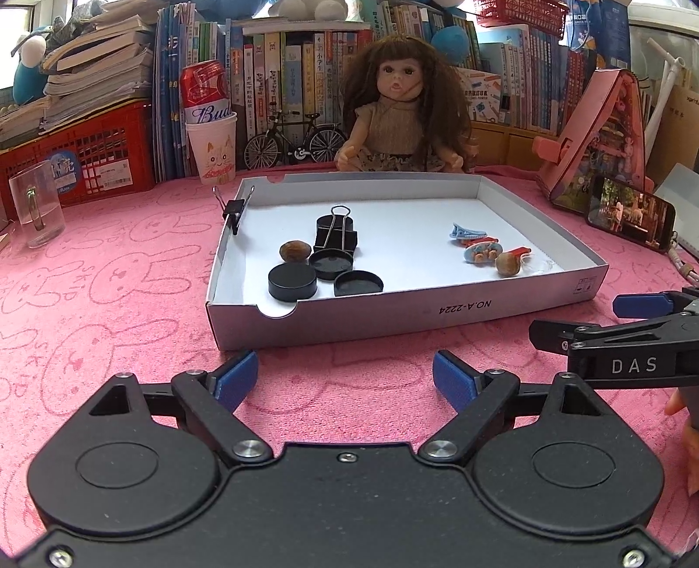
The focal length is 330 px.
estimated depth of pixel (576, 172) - 380 mm.
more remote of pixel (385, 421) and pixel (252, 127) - Pixel (252, 127).
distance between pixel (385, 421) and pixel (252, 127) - 491 mm.
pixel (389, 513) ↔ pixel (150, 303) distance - 227 mm.
